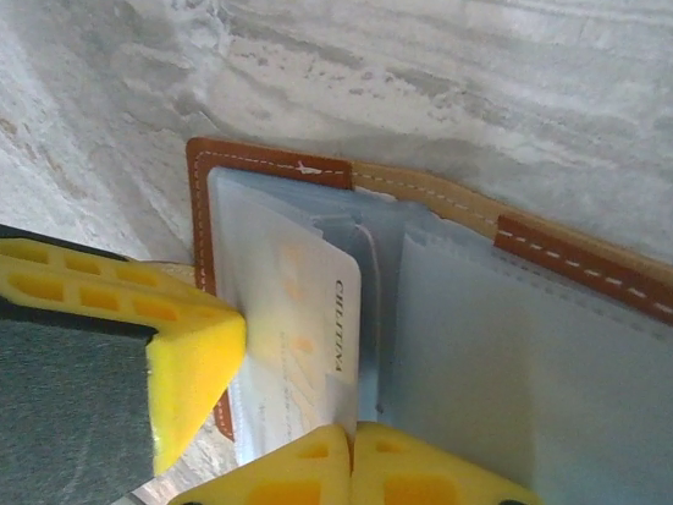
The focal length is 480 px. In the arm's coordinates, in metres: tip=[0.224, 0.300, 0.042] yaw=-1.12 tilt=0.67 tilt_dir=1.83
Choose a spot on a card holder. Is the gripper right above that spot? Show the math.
Card holder: at (579, 384)
Spot straight below the gripper: (404, 401)
Error right in the picture ≈ 0.035 m
Error up in the picture ≈ 0.017 m
Picture right, in the arm's axes = (cos(yaw), sin(yaw)) = (cos(-1.12), sin(-1.12)) = (0.436, -0.900)
Picture up, in the arm's axes = (-sin(yaw), cos(yaw)) = (0.900, 0.436)
Move = error right × picture right + error up × picture up = 0.035 × (0.436, -0.900) + 0.017 × (0.900, 0.436) = (0.031, -0.024) m
New position = tip + move = (0.224, 0.300) + (0.031, -0.024) = (0.255, 0.276) m
Distance to move = √(0.031² + (-0.024)²) = 0.039 m
Lined up (within 0.02 m)? 0.039 ≥ 0.02, so no
